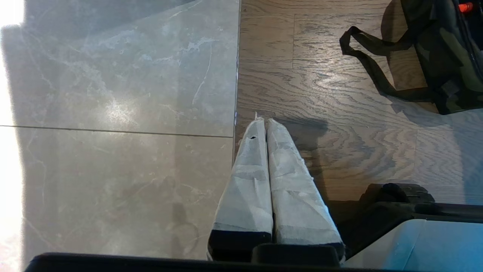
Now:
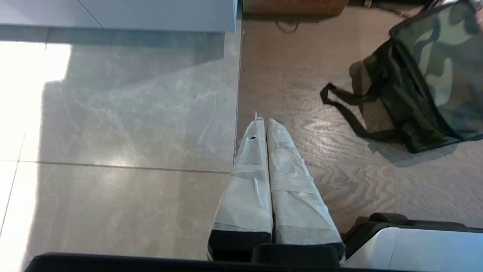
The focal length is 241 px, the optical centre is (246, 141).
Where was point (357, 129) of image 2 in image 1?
[382, 86]
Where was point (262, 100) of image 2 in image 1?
[268, 49]
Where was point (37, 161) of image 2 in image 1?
[13, 126]
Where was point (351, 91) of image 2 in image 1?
[379, 37]
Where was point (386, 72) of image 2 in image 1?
[431, 12]
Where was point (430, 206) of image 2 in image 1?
[452, 173]
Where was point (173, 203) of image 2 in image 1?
[168, 170]
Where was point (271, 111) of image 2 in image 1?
[278, 63]
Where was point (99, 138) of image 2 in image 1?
[79, 98]
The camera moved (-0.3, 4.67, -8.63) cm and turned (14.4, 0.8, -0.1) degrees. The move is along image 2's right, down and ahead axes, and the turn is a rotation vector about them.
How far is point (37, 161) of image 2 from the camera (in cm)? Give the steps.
Match in image 1: (13, 126)
Lens distortion: too large to triangulate
Depth by eye ≈ 64.2 cm
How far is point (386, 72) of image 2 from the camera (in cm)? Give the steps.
Match in image 1: (431, 12)
Lens distortion: small
Corrected for the turn = (431, 12) rotated by (-14.4, -0.8, 0.1) degrees = (409, 83)
Disparity in x = 409 - 386 = 23 px
Pixels from centre = 409 - 246 = 163 px
Depth = (focal length * move right - pixels from centre * move ahead) / disparity = (241 * (-0.3) - 163 * (-8.63)) / 23 = (-72.3 - (-1406.69)) / 23 = 1334.39 / 23 = 58.0 cm
